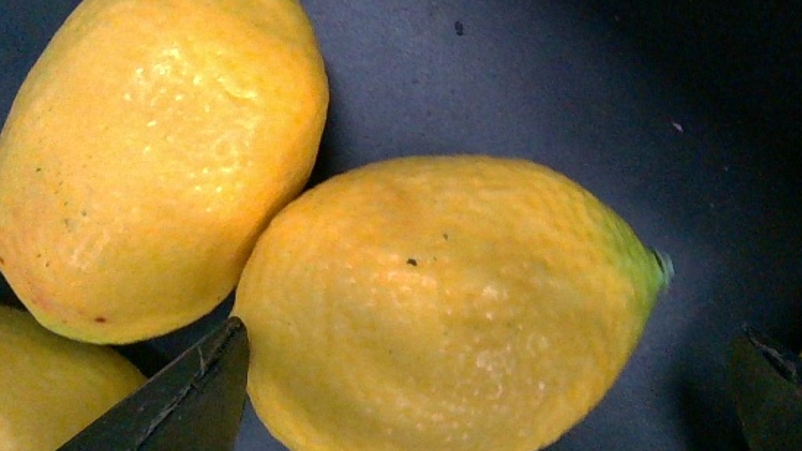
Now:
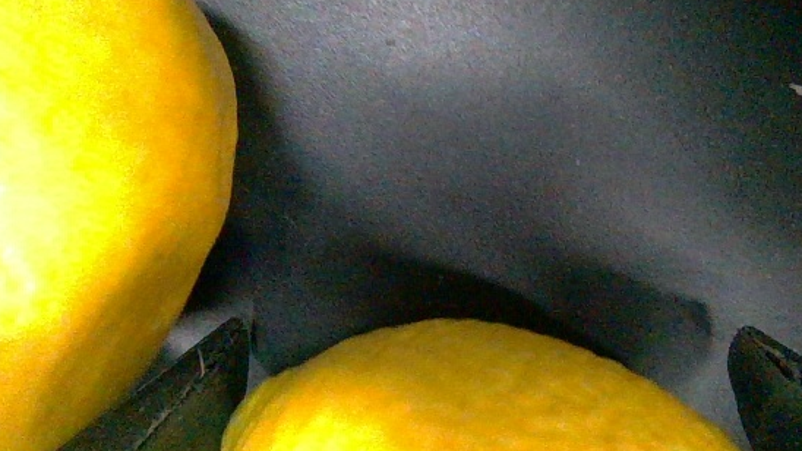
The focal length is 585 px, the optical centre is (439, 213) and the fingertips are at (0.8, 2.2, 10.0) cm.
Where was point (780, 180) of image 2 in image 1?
[669, 186]
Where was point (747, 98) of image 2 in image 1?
[646, 131]
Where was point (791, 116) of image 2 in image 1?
[674, 144]
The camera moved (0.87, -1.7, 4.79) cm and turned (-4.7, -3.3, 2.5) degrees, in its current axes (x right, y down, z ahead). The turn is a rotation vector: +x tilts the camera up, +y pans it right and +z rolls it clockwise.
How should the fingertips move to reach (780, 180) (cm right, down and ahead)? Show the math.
Match in image 1: (669, 186)
Lens distortion: small
Corrected for the turn = (669, 186) rotated by (4.7, 3.3, -2.5) degrees = (708, 125)
Disparity in x = 708 - 780 = -72 px
Pixels from centre = 708 - 439 = 269 px
Depth = (focal length · move right - pixels from centre · move ahead) / disparity = (585 · 0.87 - 269 · 4.79) / (-72) = (508.95 - 1288.51) / (-72) = -779.56 / (-72) = 10.8 cm
Right of the camera = (x - centre x) · depth / focal length = (780 - 439) · 10.8 / 585 = 6.3 cm
Down from the camera = (y - centre y) · depth / focal length = (180 - 213) · 10.8 / 585 = -0.6 cm
From the fingertips = (right, down, depth) - fingertips = (6.3, -0.6, 10.8) - (0.8, 2.2, 10.0) = (5.5, -2.8, 0.8) cm
Would the fingertips close on that exact spot? no
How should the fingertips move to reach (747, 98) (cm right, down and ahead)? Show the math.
Match in image 1: (646, 131)
Lens distortion: small
Corrected for the turn = (646, 131) rotated by (4.7, 3.3, -2.5) degrees = (683, 69)
Disparity in x = 683 - 747 = -64 px
Pixels from centre = 683 - 439 = 244 px
Depth = (focal length · move right - pixels from centre · move ahead) / disparity = (585 · 0.87 - 244 · 4.79) / (-64) = (508.95 - 1168.76) / (-64) = -659.81 / (-64) = 10.3 cm
Right of the camera = (x - centre x) · depth / focal length = (747 - 439) · 10.3 / 585 = 5.4 cm
Down from the camera = (y - centre y) · depth / focal length = (98 - 213) · 10.3 / 585 = -2.0 cm
From the fingertips = (right, down, depth) - fingertips = (5.4, -2.0, 10.3) - (0.8, 2.2, 10.0) = (4.6, -4.2, 0.3) cm
Would the fingertips close on that exact spot? no
